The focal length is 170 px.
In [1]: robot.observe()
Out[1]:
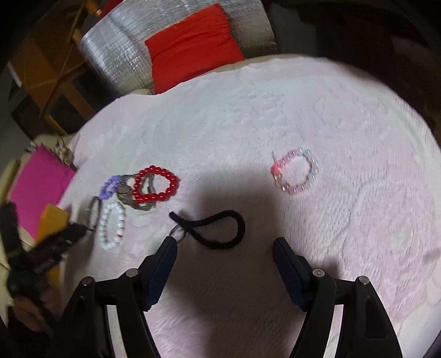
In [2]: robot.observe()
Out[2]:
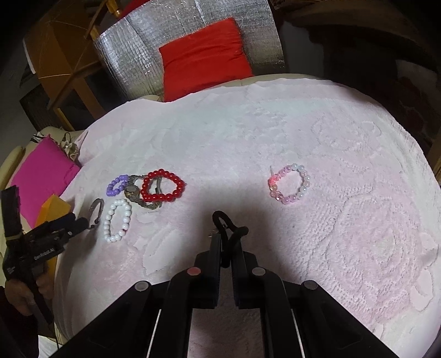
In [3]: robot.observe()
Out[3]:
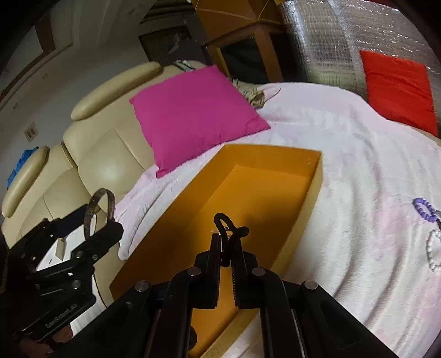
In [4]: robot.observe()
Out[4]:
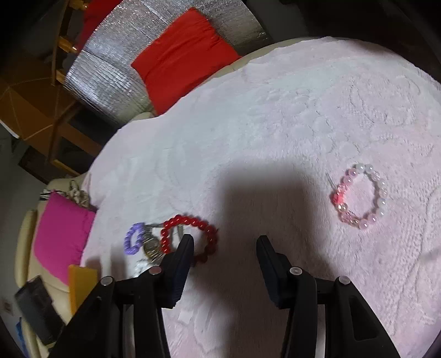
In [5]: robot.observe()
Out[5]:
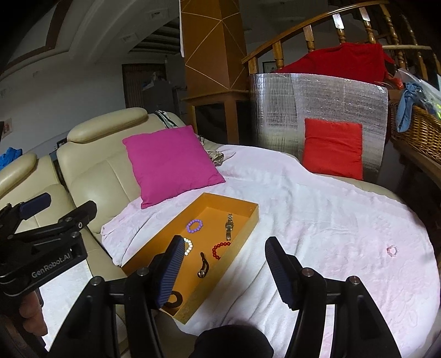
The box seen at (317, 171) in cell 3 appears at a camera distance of 0.200 metres.
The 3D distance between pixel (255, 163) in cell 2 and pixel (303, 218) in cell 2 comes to 0.088 metres.
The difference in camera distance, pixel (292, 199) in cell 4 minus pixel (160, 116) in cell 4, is -0.336 metres.
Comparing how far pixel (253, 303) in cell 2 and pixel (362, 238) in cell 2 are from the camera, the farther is pixel (362, 238) in cell 2.
